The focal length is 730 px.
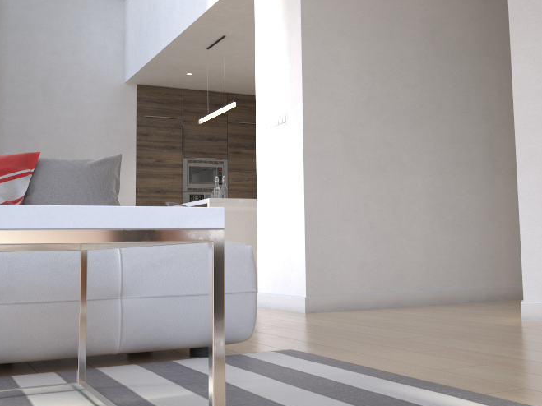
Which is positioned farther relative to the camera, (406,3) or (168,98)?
(168,98)

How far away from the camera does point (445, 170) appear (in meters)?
5.10

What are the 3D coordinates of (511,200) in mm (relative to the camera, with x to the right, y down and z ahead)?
(1798, -20, 5338)

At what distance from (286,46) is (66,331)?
295cm

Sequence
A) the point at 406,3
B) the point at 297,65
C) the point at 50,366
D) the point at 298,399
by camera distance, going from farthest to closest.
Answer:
the point at 406,3 > the point at 297,65 > the point at 50,366 > the point at 298,399

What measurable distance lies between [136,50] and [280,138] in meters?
4.22

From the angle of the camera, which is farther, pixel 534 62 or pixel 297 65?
pixel 297 65

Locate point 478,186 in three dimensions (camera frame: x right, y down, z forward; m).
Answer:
(1.51, -0.12, 5.21)

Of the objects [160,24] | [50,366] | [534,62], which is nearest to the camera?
[50,366]

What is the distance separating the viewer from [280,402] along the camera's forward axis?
5.91 ft

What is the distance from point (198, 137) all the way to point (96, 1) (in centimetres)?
208

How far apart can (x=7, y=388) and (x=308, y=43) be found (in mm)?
3162

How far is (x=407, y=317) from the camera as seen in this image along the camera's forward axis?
407cm

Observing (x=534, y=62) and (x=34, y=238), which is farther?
(x=534, y=62)

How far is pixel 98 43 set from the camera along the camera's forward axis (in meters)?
8.99

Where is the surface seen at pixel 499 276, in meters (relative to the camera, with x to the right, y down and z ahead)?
(1.66, 0.54, 5.24)

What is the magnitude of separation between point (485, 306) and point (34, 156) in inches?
117

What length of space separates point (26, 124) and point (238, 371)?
7011 millimetres

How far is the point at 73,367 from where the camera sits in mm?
2571

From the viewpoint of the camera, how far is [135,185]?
9067 millimetres

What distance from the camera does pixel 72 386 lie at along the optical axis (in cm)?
206

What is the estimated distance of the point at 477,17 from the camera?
17.5ft

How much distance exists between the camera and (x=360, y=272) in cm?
475
